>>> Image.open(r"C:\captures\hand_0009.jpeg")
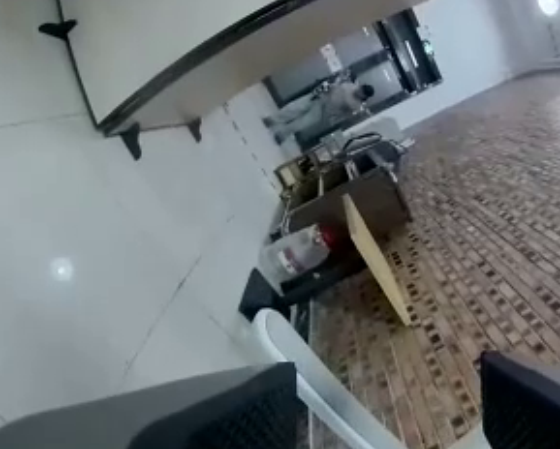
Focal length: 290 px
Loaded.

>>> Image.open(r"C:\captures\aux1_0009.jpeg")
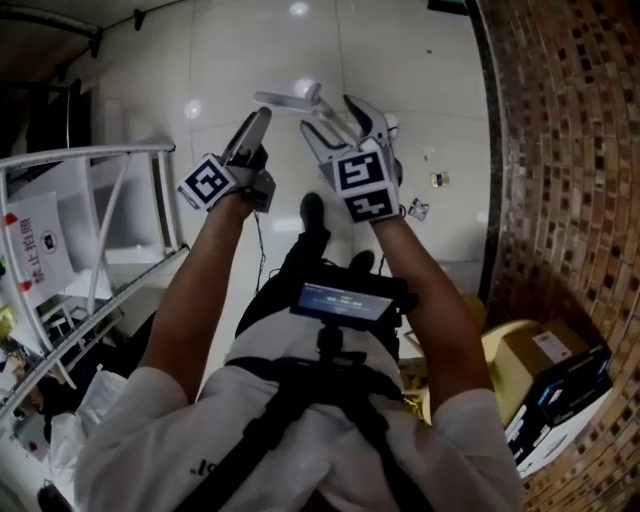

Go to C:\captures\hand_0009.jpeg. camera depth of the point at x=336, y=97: 381 centimetres
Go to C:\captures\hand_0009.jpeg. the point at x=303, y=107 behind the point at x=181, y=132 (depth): 223 centimetres
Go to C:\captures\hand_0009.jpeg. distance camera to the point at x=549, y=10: 290 centimetres
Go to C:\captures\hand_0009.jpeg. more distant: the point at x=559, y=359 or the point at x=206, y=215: the point at x=206, y=215
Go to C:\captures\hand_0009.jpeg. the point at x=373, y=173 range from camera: 207 centimetres
